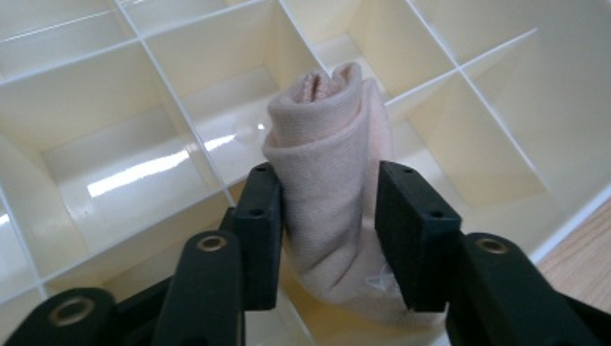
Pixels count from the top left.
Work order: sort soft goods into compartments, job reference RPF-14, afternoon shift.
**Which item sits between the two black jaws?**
Cloth

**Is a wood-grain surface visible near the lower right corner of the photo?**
Yes, it is

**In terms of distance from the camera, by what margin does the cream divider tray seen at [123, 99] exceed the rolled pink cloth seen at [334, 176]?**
Around 54 mm, I think.

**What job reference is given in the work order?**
The job reference is RPF-14.

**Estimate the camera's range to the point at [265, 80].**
Around 179 mm.

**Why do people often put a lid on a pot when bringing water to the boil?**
A lid keeps the heat in, so the water boils sooner.

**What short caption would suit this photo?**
Gripper holding a rolled pink cloth

